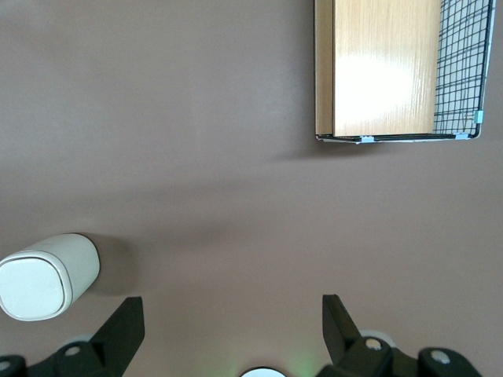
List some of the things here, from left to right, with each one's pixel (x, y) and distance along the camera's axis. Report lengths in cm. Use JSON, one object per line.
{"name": "white plastic canister", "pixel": [40, 281], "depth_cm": 53.7}
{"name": "light wooden board", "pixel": [321, 115], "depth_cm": 57.4}
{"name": "light wooden board", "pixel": [385, 52], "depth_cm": 45.3}
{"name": "black wire basket", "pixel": [467, 26], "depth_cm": 41.8}

